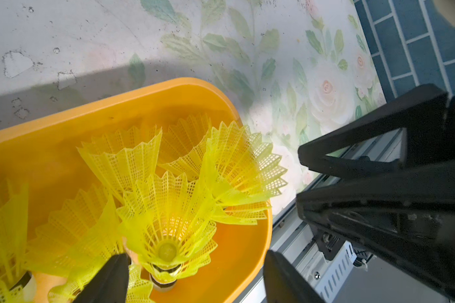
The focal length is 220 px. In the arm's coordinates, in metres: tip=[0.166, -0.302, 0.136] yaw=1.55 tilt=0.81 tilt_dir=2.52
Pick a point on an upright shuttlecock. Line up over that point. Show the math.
Upright shuttlecock: pixel (167, 248)
Where the gripper would land: (147, 224)
Error right in the image ≈ 0.013 m
Error up in the image ≈ -0.016 m
Image right, in the arm's axes = (cos(yaw), sin(yaw)) = (cos(1.55), sin(1.55)) = (0.021, 1.000)
Image up, in the arm's axes = (-sin(yaw), cos(yaw)) = (-1.000, 0.021)
Move = error right × image right + error up × image up = 0.013 × (0.021, 1.000) + (-0.016) × (-1.000, 0.021) = (0.016, 0.013) m
Goal = tip + move = (0.166, -0.302) + (0.016, 0.013) = (0.182, -0.289) m
Length of the move = √(0.016² + 0.013²) = 0.021 m
Lined up to begin with (within 0.02 m)? 0.021 ≥ 0.02, so no
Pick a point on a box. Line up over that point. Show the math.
Box: pixel (126, 100)
Where the gripper would land: (147, 224)
Error right in the image ≈ -0.019 m
Error up in the image ≈ 0.077 m
Image right, in the arm's axes = (cos(yaw), sin(yaw)) = (cos(1.55), sin(1.55)) = (0.021, 1.000)
Image up, in the arm's axes = (-sin(yaw), cos(yaw)) = (-1.000, 0.021)
Move = error right × image right + error up × image up = -0.019 × (0.021, 1.000) + 0.077 × (-1.000, 0.021) = (-0.077, -0.017) m
Goal = tip + move = (0.166, -0.302) + (-0.077, -0.017) = (0.089, -0.319) m
Length of the move = √((-0.077)² + (-0.017)²) = 0.079 m
Lined up to begin with (within 0.02 m)? 0.079 ≥ 0.02, so no
